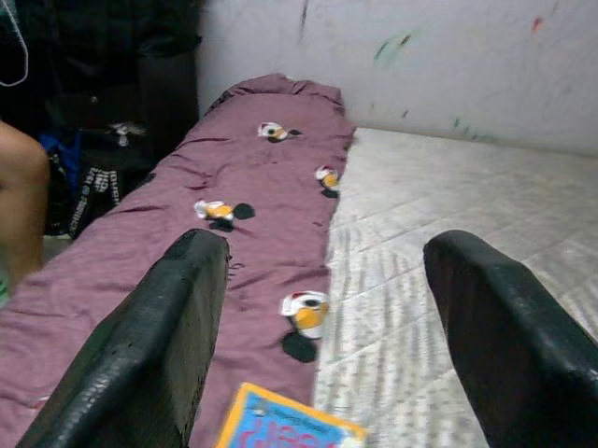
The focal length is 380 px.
Can you tell how far the book near (280, 428) is from the camera? 41.5cm
If you measured straight from the book near (280, 428) to point (361, 178) with a ruler, what would you get? 70.1cm
I want the one farther from the camera, point (207, 356) or point (125, 282). point (125, 282)
Quick one: point (91, 198) or point (498, 260), which is farther out from the camera? point (91, 198)
How far into the scene is point (361, 178), counting from the camera? 100.3cm
How much distance lies between point (583, 21) and point (125, 282), point to point? 137.1cm
How far away from the viewer does point (583, 21) sit? 110.4cm
What is the direct line distance between point (207, 356) and point (109, 41)? 110.8cm
